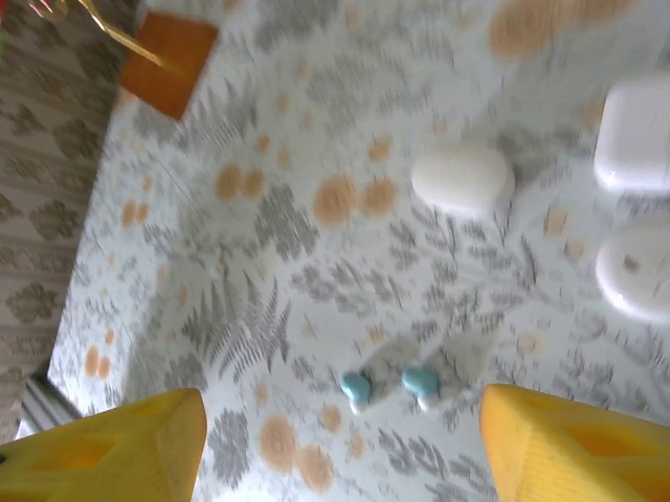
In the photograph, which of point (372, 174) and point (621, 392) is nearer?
point (621, 392)

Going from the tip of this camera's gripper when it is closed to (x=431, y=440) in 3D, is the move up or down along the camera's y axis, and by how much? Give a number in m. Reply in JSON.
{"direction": "down", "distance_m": 0.078}

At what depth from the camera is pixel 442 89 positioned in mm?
281

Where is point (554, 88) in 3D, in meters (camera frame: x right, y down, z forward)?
(0.126, -0.094, 0.235)

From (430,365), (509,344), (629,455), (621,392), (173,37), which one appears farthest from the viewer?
(173,37)

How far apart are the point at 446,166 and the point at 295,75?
0.210 meters

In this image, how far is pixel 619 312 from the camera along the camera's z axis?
0.197 metres

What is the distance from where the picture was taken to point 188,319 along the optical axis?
0.419 metres

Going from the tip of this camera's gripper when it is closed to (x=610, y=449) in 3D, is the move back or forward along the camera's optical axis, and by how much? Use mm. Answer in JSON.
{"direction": "back", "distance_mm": 22}

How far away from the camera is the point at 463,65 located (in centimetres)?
27.4

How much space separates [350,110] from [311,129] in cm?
4.1

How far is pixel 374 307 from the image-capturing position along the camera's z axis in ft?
0.932

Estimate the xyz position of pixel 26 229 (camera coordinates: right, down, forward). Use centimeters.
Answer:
(-50.2, -3.4, 65.1)

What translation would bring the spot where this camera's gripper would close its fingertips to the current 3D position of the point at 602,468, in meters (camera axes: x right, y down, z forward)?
(0.037, -0.004, -0.035)

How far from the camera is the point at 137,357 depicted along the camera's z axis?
1.542ft

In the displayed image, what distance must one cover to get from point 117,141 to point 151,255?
241mm

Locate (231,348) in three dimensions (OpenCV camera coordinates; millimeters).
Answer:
(-96, 89, 370)

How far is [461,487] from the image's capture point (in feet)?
0.746

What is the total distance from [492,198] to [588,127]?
0.065 m

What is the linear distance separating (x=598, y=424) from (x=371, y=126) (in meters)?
0.275

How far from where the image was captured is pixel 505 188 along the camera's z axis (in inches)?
8.78

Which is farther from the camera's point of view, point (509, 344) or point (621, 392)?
point (509, 344)

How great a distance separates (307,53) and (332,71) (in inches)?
1.76

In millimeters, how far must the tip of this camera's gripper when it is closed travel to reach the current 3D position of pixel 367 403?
193

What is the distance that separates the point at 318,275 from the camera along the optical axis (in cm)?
32.0

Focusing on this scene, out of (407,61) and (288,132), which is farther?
(288,132)

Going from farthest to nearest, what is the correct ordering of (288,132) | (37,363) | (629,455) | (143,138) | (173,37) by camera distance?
1. (37,363)
2. (143,138)
3. (173,37)
4. (288,132)
5. (629,455)
